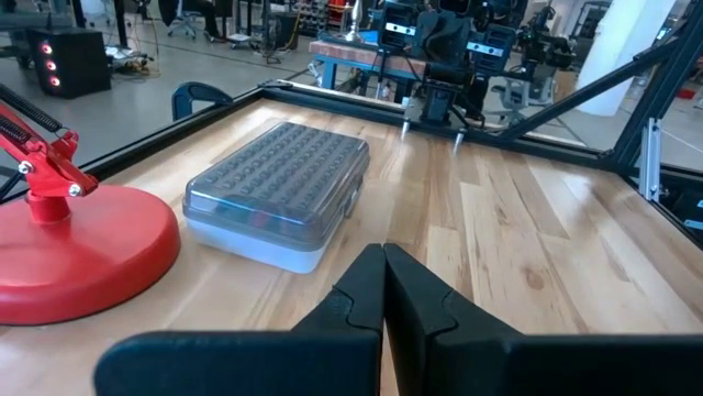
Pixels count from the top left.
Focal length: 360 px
Question: Please report the distance between the lens and the surface at <374, 286>. I need it in inches.
Answer: 3.0 inches

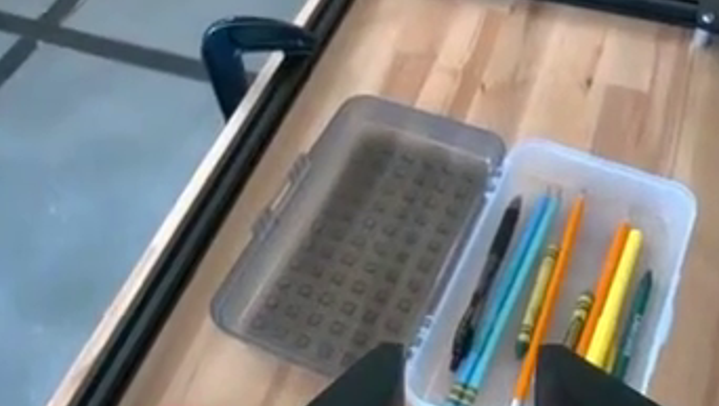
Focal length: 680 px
Question: Please report the distance between the lens and the surface at <286, 127>. I need it in inches.
Answer: 22.7 inches

